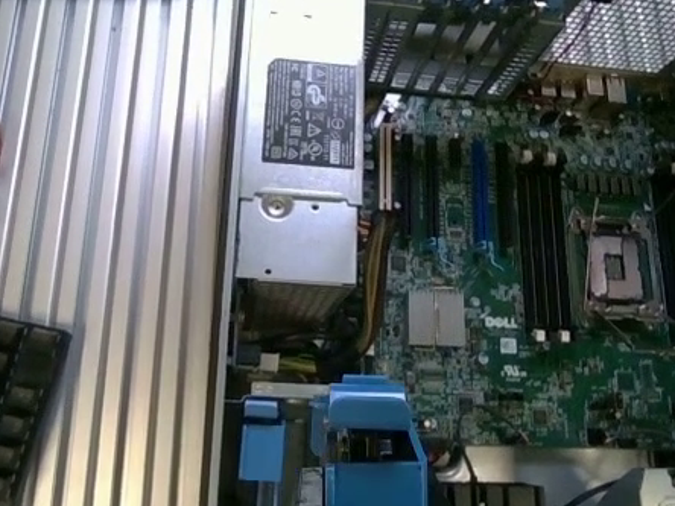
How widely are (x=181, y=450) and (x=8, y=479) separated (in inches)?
4.49

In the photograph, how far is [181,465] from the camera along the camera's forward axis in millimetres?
430

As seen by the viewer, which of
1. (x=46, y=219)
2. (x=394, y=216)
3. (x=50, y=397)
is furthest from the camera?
(x=46, y=219)

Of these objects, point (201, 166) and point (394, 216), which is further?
point (201, 166)

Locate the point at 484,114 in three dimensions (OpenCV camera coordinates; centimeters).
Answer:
(12.6, -11.9, 51.9)

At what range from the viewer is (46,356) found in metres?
0.408

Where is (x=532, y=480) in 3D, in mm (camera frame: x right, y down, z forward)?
(146, 171, 451)

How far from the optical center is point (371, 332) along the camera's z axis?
0.378 meters

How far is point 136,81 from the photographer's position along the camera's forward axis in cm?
50.1

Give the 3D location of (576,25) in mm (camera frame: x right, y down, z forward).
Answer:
(176, -168, 444)

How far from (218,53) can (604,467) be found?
46.2cm

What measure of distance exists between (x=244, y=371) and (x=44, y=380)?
6.30 inches

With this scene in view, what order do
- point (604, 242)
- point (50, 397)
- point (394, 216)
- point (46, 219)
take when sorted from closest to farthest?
point (394, 216) → point (50, 397) → point (46, 219) → point (604, 242)

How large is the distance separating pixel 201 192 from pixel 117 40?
0.157 m

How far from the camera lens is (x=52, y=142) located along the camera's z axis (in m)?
0.477

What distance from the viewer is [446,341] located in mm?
450

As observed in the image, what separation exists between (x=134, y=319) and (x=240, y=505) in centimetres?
20.2

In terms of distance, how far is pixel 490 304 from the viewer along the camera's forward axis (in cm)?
47.2

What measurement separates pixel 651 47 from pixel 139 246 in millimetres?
430

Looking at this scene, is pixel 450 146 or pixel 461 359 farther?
pixel 450 146

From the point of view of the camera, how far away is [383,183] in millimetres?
473

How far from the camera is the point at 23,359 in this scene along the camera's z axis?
1.323 ft

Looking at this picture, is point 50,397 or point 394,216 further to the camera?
point 50,397
